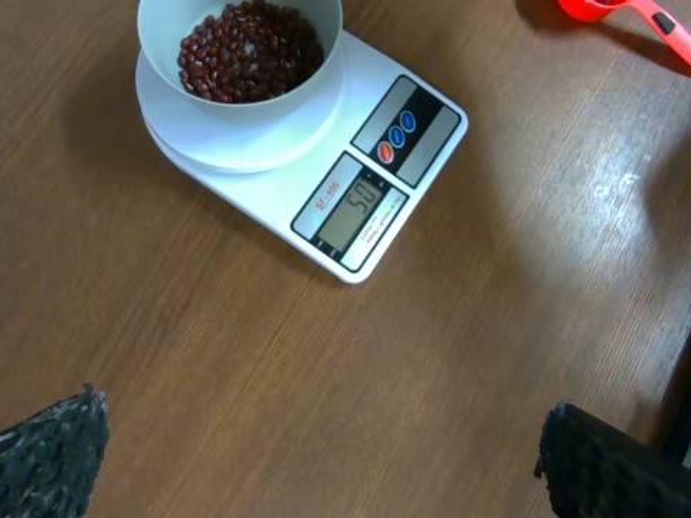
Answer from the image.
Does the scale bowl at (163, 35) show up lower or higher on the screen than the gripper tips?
higher
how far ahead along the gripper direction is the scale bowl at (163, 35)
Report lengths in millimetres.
roughly 254 millimetres
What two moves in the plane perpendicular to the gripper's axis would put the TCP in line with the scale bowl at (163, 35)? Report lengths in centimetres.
left 10.6 centimetres, then up 7.1 centimetres
